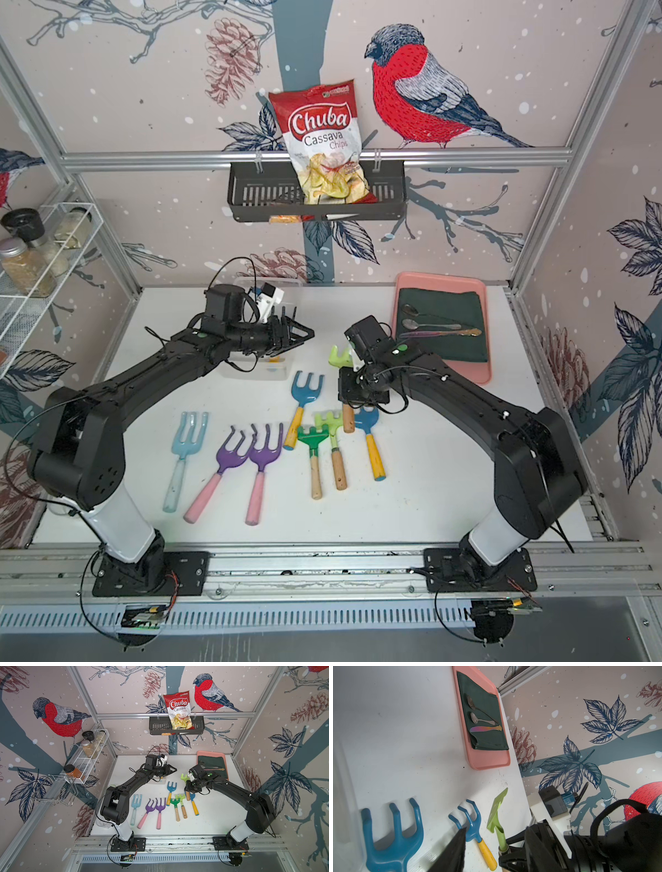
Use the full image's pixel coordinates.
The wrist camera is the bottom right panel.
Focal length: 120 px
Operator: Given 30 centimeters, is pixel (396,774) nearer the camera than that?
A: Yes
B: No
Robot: A
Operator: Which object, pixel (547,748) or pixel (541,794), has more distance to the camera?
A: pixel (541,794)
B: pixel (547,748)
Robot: B
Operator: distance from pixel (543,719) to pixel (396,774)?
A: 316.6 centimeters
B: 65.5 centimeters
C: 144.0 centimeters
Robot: B
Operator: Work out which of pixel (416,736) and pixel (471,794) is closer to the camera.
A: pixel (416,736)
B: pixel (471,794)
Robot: A
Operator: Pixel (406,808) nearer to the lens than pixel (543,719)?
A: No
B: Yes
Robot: B
